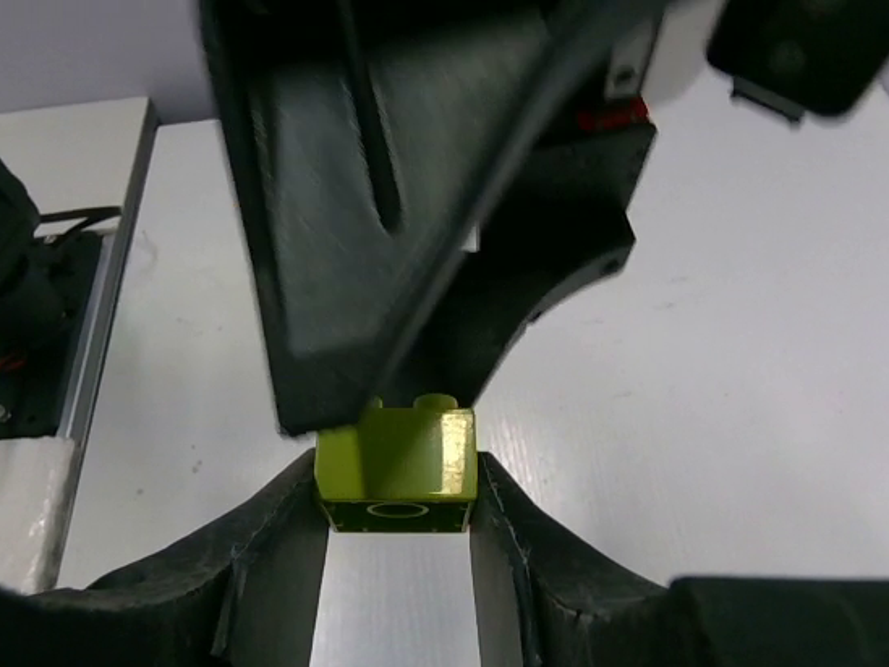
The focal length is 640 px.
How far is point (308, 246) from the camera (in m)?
0.10
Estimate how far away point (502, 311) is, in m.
0.19
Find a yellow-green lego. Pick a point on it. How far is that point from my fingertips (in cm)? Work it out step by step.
Where the fingertips would meet: pixel (399, 464), depth ≈ 14.9 cm
Yellow-green lego: pixel (397, 470), depth ≈ 12.0 cm
Ahead = object depth − fingertip depth = 12.0 − 14.9 = -2.9 cm
Right of the fingertips ≈ 0.1 cm
Down from the fingertips ≈ -0.2 cm
Distance = √(ahead² + right² + down²) = √((-2.9)² + 0.1² + (-0.2)²) = 2.9 cm
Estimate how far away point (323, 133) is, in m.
0.10
